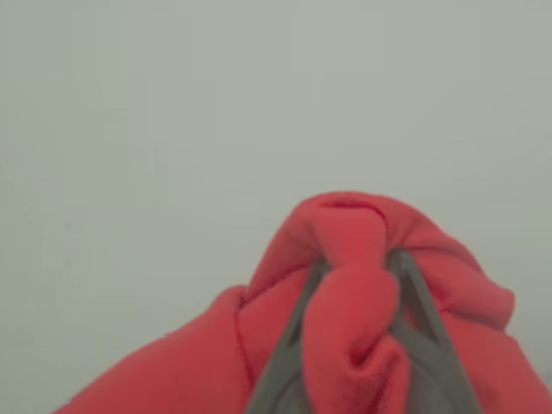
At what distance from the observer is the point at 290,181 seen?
0.526 m

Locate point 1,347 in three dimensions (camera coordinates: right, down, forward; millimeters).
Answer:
(-262, 137, 534)

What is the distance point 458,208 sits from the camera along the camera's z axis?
562 millimetres

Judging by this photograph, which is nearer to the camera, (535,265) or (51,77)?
(51,77)

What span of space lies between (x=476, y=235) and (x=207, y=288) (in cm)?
31.8

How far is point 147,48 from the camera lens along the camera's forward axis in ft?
1.572

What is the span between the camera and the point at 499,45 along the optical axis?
0.519 m

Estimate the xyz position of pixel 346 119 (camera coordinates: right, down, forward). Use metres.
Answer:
(0.072, -0.091, 0.518)

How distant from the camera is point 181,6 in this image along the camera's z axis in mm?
473

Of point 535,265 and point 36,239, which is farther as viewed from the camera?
point 535,265

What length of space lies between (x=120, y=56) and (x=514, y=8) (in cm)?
40.1

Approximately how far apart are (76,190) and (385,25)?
0.334 metres

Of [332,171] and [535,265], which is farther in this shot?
[535,265]

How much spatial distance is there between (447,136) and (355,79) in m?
0.125

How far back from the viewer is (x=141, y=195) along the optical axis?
20.15 inches

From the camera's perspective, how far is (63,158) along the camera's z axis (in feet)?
1.622

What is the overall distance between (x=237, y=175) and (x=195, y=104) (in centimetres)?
7.7

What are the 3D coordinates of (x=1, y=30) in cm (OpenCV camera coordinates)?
(-22.1, -14.5, 46.3)

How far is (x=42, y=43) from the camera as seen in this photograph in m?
0.469

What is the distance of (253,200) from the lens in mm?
527

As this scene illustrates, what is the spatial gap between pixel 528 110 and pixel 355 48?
222 millimetres
